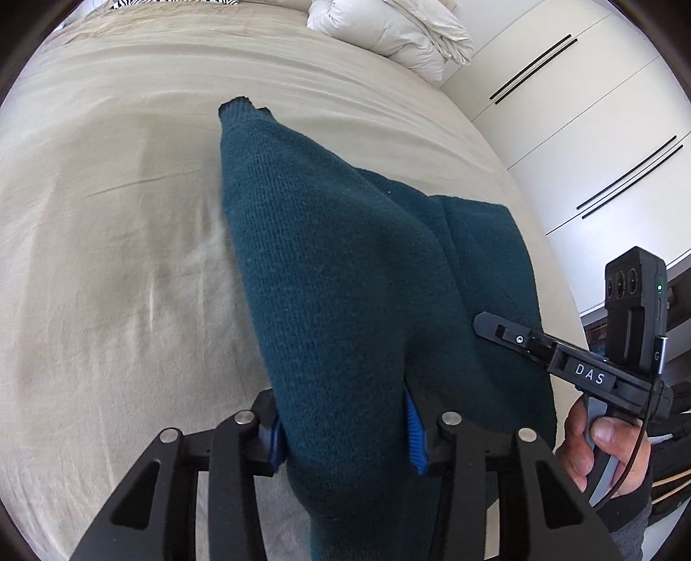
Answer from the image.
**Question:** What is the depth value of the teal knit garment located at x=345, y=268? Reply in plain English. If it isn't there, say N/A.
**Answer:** Roughly 3.5 in.

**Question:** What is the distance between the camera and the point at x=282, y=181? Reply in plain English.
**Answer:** Close to 3.6 in.

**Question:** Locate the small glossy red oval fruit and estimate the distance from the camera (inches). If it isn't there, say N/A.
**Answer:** N/A

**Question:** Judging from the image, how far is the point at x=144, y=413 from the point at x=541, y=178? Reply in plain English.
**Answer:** It comes to 74.1 in.

